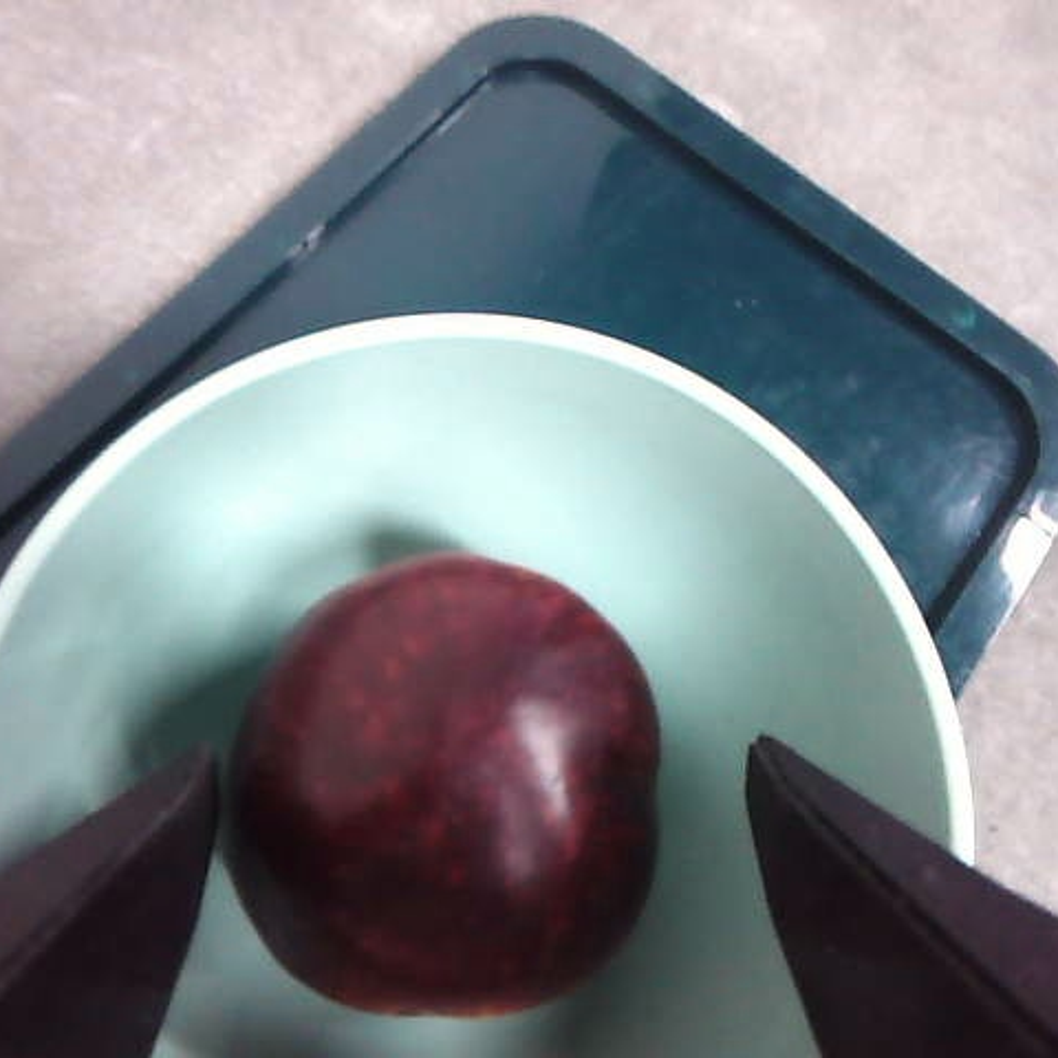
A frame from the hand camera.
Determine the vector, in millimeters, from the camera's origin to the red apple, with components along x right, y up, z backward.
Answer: (-4, -25, -115)
